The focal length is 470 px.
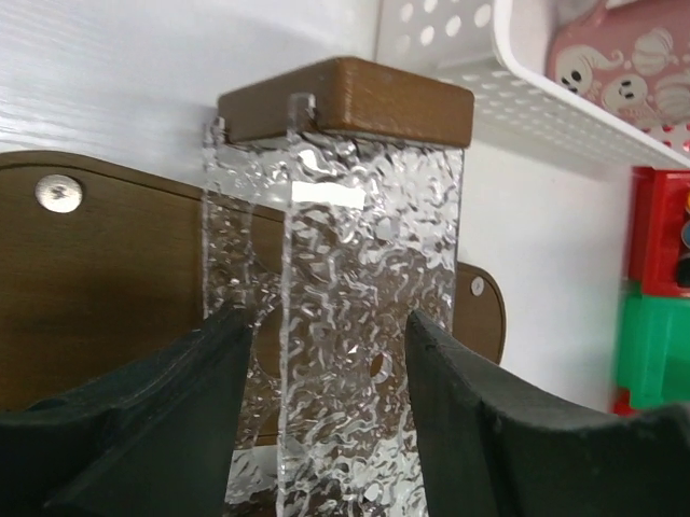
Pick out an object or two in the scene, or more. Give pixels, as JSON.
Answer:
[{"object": "clear textured rack", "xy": [352, 248]}]

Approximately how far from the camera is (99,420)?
2.44 inches

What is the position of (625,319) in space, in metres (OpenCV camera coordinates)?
(0.300, 0.065, 0.499)

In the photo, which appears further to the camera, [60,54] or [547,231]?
[547,231]

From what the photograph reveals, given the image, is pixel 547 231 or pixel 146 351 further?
pixel 547 231

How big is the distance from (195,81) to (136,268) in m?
0.082

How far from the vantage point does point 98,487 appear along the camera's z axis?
0.060 m

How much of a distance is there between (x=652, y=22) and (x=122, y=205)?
0.318 metres

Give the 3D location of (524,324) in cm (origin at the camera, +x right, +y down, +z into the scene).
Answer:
(14.4, 5.3, 37.6)

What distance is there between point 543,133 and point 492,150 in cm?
3.4

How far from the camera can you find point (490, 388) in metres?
0.083

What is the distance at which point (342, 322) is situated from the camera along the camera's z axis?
0.142 metres

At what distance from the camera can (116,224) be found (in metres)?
0.153

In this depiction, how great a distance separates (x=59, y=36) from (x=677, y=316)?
0.690m

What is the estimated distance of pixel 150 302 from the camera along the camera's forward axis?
163 millimetres

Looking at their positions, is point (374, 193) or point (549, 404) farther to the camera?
point (374, 193)

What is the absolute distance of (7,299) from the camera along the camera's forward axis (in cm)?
13.7

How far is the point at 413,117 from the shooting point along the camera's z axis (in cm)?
13.5
